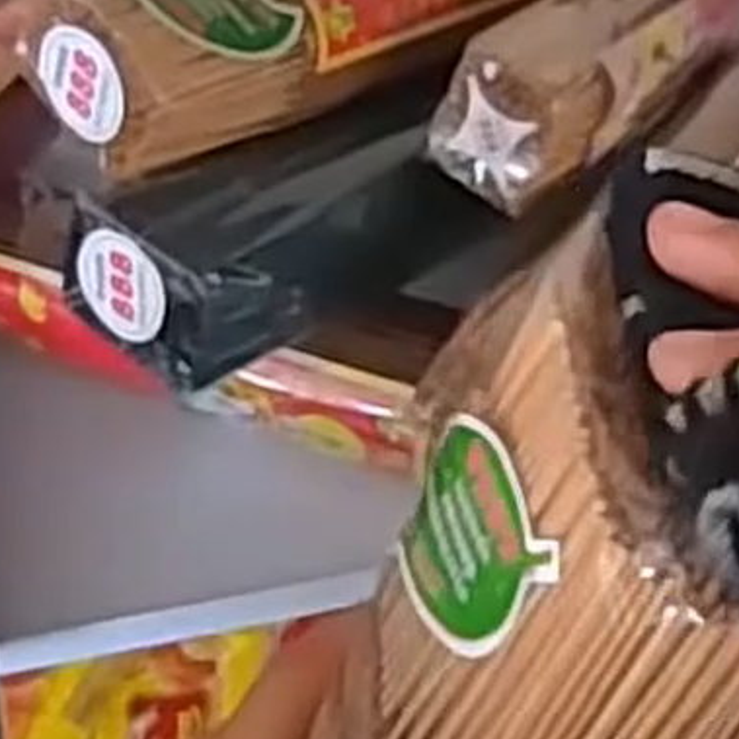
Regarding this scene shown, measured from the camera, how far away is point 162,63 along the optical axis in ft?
1.712

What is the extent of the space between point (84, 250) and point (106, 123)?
0.044 m

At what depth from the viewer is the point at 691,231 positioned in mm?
252

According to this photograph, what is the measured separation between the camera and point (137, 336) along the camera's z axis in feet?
1.776

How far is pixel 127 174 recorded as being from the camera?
542 millimetres

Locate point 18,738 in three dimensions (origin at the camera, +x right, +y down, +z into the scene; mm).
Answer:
(-198, 208, 868)

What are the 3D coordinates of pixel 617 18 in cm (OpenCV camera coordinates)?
(9.8, -13.8, 60.9)

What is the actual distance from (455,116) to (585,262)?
31.9 centimetres

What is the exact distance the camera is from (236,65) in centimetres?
53.8

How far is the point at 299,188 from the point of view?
0.581 meters

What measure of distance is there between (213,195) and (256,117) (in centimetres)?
3.3

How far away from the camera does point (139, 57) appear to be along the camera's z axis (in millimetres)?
520

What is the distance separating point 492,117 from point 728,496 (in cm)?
39.2

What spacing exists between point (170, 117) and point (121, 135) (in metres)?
0.018

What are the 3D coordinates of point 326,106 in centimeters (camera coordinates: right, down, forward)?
(-1.6, -9.7, 57.8)

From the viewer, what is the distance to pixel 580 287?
0.858 feet

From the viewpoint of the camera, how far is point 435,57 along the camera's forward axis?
1.918 ft
